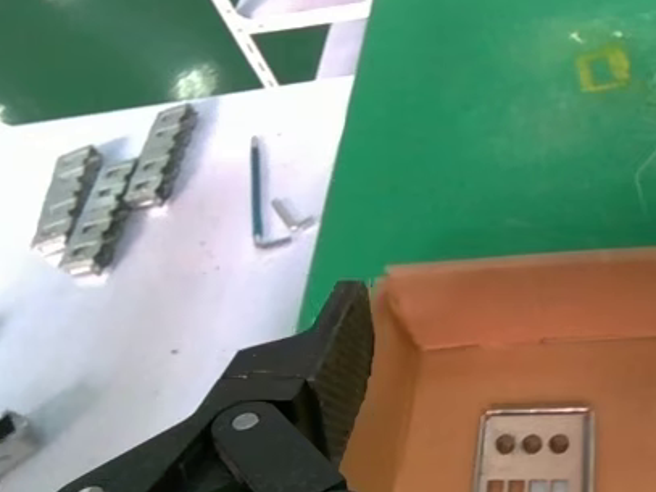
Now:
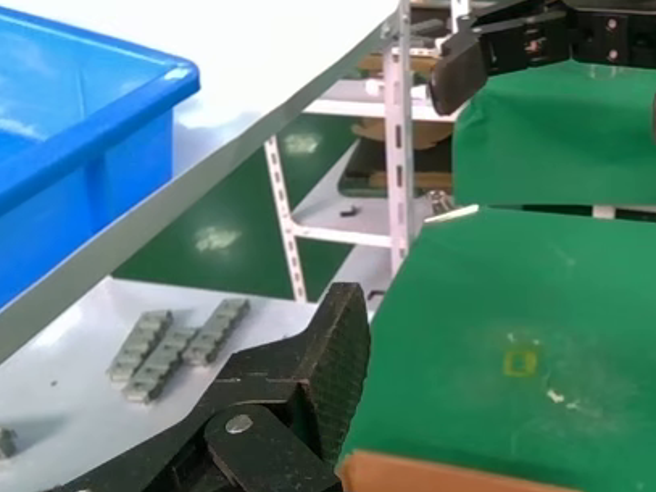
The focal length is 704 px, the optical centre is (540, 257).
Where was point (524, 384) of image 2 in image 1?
[622, 98]
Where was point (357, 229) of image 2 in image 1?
[322, 4]
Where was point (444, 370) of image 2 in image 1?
[490, 110]
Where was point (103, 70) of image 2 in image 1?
out of view
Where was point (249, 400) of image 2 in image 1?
on the gripper
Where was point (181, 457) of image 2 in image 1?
on the gripper
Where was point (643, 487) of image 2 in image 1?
out of view
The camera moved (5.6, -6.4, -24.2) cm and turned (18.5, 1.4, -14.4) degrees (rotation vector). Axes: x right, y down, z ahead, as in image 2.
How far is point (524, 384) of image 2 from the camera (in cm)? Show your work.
Match in image 1: (622, 98)
Lens distortion: small
Corrected for the turn = (622, 98) rotated by (-18.5, -1.4, 14.4) degrees = (611, 349)
Disparity in x = 611 - 524 = 87 px
Pixels from centre = 611 - 540 = 71 px
Depth = (focal length * move right - pixels from centre * move ahead) / disparity = (704 * 5.6 - 71 * (-24.2)) / 87 = (3942.4 - (-1718.2)) / 87 = 5660.6 / 87 = 65.1 cm
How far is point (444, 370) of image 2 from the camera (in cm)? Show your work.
Match in image 1: (490, 110)
Lens distortion: small
Corrected for the turn = (490, 110) rotated by (-18.5, -1.4, 14.4) degrees = (483, 327)
Disparity in y = 327 - 370 = -43 px
Pixels from centre = 327 - 257 = 70 px
Depth = (focal length * move down - pixels from centre * move ahead) / disparity = (704 * (-6.4) - 70 * (-24.2)) / (-43) = (-4505.6 - (-1694)) / (-43) = -2811.6 / (-43) = 65.4 cm
